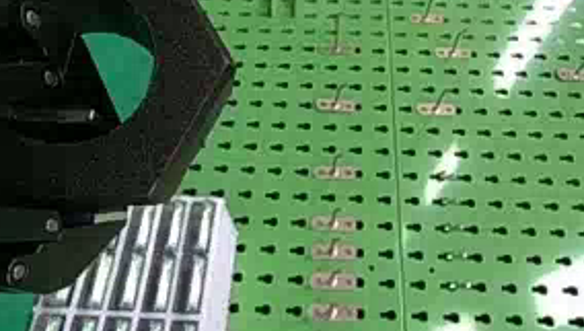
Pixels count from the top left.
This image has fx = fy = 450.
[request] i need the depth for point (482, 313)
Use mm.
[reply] About 689 millimetres.
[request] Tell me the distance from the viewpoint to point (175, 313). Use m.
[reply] About 0.560 metres.
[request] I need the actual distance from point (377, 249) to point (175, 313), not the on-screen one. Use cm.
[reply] About 34.6 centimetres.
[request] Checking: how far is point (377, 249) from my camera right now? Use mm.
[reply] About 744 millimetres.
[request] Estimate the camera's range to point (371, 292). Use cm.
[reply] About 71.1 centimetres.
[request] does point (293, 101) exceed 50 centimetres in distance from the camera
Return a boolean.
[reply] True
